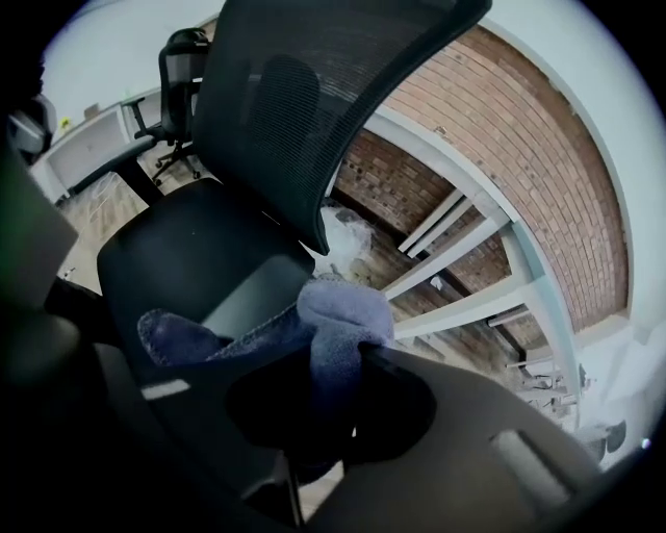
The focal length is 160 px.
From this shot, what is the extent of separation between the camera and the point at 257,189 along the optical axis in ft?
0.937

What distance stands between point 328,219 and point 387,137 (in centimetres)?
65.4

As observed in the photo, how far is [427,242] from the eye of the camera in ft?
3.222

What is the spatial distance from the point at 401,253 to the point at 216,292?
3.774ft

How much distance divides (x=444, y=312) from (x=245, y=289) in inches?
20.52

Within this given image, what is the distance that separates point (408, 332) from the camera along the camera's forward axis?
0.539 meters

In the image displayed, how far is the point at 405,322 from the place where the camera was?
570 mm

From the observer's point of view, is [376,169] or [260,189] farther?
[376,169]

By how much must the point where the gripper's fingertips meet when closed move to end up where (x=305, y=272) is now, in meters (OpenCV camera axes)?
(-0.060, -0.037, 0.235)

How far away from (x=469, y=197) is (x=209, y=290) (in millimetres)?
627

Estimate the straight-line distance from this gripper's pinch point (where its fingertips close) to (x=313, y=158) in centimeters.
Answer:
21.8

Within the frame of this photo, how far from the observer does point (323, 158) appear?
0.184 meters

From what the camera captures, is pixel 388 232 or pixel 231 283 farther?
pixel 388 232

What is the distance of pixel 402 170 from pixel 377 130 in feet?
2.054

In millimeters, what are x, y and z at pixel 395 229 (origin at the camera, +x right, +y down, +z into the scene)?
(451, -268, 1127)

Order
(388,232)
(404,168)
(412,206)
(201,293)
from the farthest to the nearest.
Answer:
(388,232), (412,206), (404,168), (201,293)

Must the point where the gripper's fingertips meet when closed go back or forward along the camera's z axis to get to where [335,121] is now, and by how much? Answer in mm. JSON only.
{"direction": "forward", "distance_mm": 46}

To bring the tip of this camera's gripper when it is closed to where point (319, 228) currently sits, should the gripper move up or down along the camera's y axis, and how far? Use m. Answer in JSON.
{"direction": "up", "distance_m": 0.118}

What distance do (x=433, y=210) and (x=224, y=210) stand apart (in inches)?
41.21

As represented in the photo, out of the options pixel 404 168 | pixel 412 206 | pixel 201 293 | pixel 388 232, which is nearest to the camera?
pixel 201 293

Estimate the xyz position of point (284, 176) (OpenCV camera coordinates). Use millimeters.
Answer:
(-84, -145, 231)

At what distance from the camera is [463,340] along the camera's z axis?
2.999 ft

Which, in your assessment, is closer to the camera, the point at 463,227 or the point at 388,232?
the point at 463,227

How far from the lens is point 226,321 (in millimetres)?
237

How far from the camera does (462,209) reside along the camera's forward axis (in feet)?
2.355

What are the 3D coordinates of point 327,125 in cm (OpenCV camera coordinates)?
(-1.1, -17.6, 15.9)

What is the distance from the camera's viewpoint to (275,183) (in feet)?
0.820
